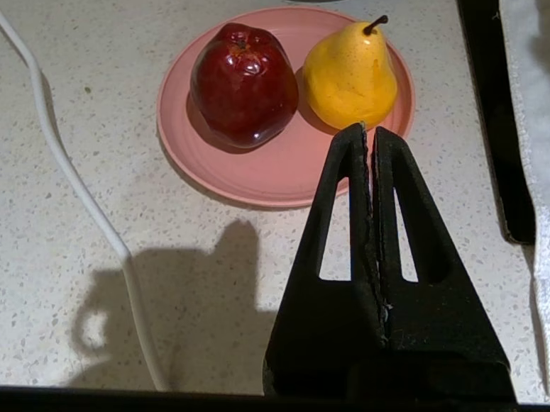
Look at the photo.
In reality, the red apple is 0.076 metres wide.
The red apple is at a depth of 0.298 metres.
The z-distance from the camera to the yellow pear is 0.316 metres.
